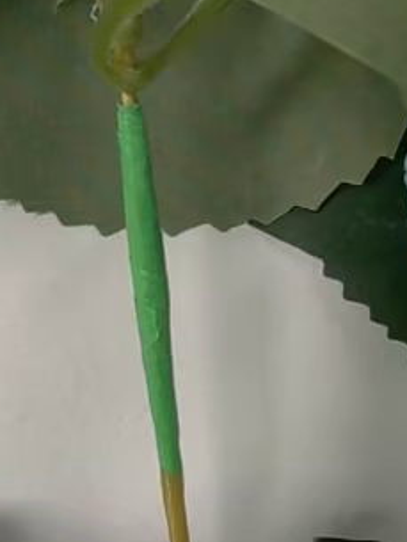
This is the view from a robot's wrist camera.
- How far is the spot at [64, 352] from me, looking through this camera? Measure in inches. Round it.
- around 4in
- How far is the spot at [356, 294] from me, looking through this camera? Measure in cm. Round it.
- around 11cm
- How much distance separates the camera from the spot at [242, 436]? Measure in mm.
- around 113mm
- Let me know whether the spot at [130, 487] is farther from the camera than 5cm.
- yes
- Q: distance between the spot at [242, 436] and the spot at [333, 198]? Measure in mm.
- around 40mm
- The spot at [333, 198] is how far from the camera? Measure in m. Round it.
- around 0.11m
